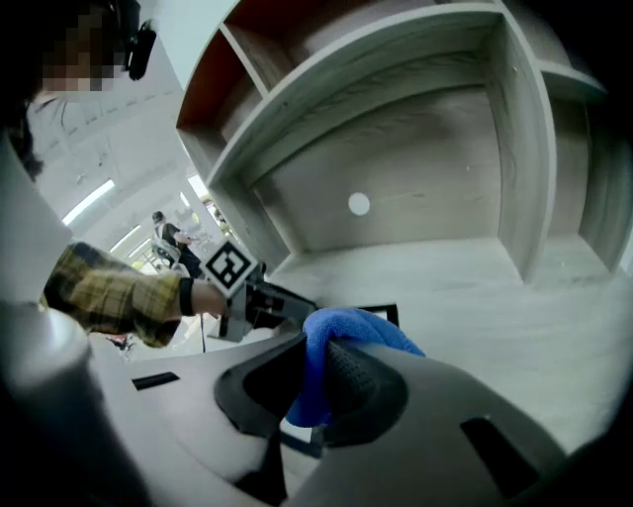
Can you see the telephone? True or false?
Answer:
false
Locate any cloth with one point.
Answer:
[347, 327]
